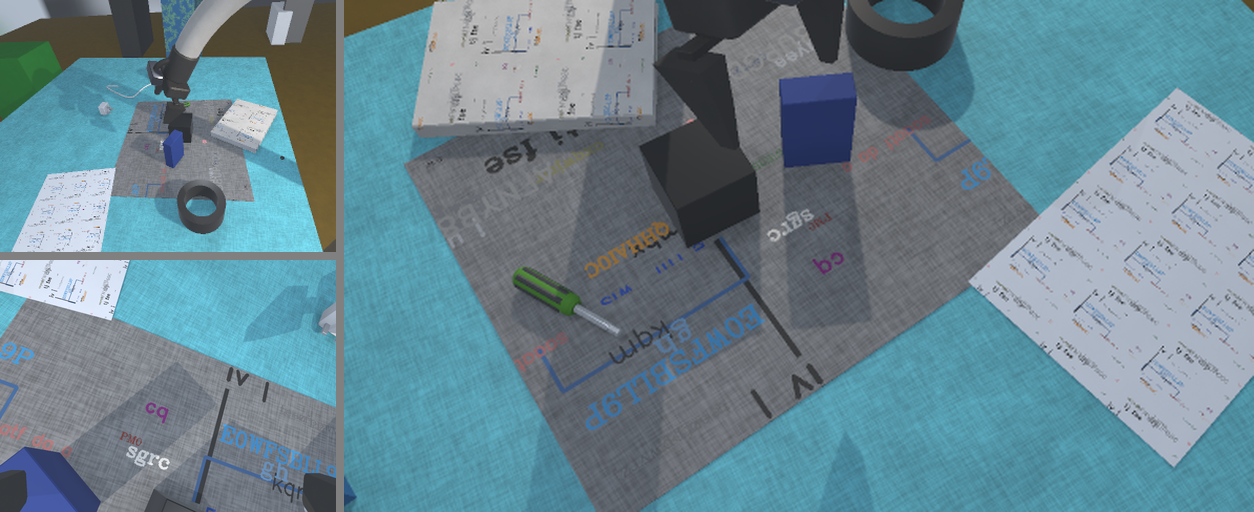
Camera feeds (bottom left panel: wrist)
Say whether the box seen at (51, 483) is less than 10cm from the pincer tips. Yes
